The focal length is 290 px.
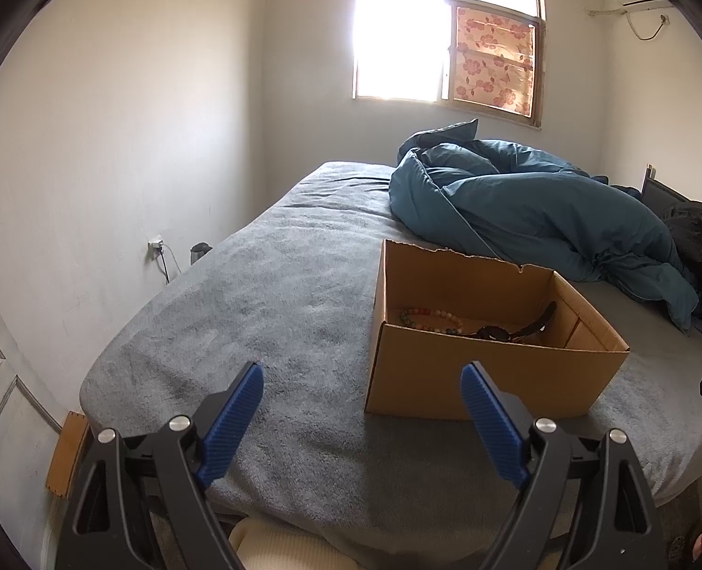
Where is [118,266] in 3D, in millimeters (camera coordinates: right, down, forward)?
(-997, -89, 921)

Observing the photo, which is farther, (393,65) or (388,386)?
(393,65)

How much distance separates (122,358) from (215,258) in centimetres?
31.8

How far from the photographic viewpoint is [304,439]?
241mm

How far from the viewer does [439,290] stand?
1.443 ft

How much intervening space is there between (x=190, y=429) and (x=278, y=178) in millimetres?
2354

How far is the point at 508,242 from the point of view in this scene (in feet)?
2.129

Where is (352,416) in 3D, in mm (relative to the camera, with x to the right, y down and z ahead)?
(1, 133, 269)

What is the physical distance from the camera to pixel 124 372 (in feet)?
0.925

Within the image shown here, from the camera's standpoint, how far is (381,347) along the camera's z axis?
236mm

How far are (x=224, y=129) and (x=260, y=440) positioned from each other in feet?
5.960

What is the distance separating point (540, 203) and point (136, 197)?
4.904 feet

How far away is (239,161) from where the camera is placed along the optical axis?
173.4cm

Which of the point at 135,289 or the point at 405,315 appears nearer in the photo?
the point at 405,315

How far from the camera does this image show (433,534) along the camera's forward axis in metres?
0.159

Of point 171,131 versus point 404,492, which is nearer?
point 404,492

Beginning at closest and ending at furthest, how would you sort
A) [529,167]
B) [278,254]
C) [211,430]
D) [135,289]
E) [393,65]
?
[211,430] < [278,254] < [529,167] < [135,289] < [393,65]

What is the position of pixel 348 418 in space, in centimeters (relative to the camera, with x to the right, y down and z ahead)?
(-0.3, 13.4, 26.6)

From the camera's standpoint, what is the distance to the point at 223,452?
0.239ft

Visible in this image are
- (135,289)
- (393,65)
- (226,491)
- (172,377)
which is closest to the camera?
(226,491)

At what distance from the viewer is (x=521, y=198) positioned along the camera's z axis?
1.994ft

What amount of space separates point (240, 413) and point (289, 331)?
296 millimetres

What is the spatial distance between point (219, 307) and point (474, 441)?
1.308 ft
